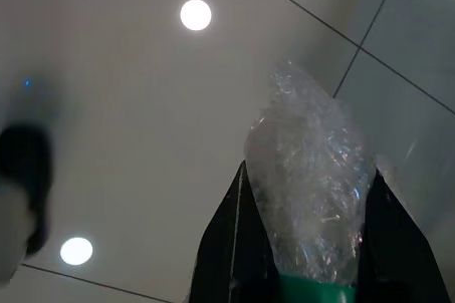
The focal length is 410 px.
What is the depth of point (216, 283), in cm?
6.5
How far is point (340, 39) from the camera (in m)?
0.792
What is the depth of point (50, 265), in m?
0.577
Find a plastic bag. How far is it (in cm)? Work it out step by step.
Pixel: (310, 167)
Endpoints: (246, 161), (370, 184)
Size in pixels = √((370 - 246)² + (184 - 161)²) = 126 px
Physical size ≈ 2.5 cm
Distance from the camera = focal length · physical size / size in pixels = 410 · 2.5 / 126 = 8.1 cm
